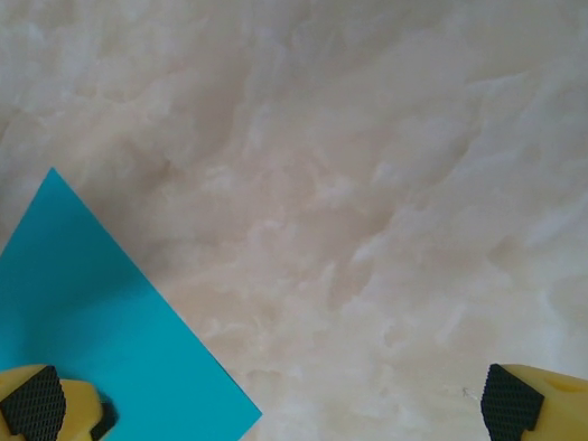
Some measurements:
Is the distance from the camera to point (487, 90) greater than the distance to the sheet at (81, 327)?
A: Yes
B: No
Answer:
B: No
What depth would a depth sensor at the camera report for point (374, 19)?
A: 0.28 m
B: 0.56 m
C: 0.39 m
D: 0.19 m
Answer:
D: 0.19 m
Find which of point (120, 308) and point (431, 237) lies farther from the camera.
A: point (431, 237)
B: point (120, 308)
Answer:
B: point (120, 308)
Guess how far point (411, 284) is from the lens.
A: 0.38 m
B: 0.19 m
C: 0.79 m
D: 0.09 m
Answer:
B: 0.19 m
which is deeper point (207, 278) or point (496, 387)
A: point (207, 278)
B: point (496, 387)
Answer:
A: point (207, 278)
